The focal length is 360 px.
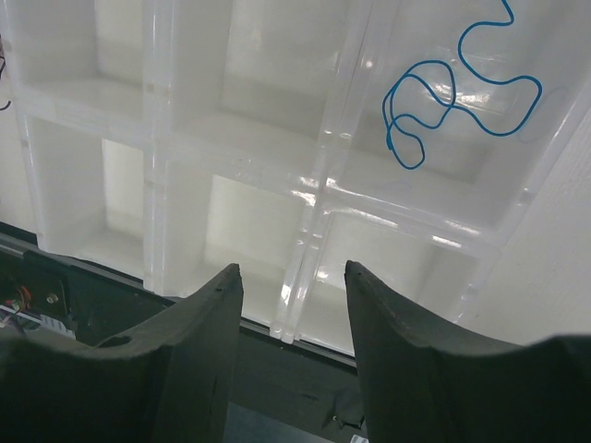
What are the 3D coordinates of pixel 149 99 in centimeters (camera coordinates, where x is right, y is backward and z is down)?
(-9.8, -23.7, -8.4)

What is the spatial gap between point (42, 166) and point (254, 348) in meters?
0.29

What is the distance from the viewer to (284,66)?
0.28 metres

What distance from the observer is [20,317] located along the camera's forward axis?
531 mm

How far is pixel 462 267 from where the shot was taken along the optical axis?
24.8 cm

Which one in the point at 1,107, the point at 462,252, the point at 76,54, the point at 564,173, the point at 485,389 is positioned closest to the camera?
the point at 485,389

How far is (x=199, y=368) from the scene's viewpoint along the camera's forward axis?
8.2 cm

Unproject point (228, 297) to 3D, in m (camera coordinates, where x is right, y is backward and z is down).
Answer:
(-0.022, -0.115, 0.023)

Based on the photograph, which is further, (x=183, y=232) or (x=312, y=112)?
(x=183, y=232)

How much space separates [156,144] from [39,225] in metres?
0.16

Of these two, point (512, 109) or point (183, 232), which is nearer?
point (512, 109)

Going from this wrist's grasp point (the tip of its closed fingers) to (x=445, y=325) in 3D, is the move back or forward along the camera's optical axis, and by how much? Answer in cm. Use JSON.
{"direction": "back", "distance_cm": 6.8}

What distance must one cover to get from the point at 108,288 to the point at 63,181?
0.17 m

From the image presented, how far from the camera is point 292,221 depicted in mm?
339

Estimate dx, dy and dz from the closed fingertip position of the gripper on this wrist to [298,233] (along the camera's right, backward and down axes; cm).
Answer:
(0.3, -10.5, -1.3)

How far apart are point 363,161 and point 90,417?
0.26 metres

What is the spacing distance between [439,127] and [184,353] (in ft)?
0.84

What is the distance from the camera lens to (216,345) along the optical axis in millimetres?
98

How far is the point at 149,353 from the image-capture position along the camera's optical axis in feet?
0.20

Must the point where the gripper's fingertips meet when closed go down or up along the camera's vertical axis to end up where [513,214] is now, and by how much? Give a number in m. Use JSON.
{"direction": "up", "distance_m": 0.025}

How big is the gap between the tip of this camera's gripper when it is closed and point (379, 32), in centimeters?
13.4

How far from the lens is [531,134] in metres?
0.21

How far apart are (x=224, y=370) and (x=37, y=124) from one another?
275mm

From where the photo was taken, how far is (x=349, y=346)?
34.3 cm

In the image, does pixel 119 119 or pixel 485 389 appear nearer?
pixel 485 389

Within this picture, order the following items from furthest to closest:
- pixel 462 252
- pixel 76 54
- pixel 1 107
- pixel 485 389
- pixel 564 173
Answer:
1. pixel 1 107
2. pixel 76 54
3. pixel 564 173
4. pixel 462 252
5. pixel 485 389

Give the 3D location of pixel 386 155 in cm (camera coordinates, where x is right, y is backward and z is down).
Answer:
(7.2, -28.6, -5.6)
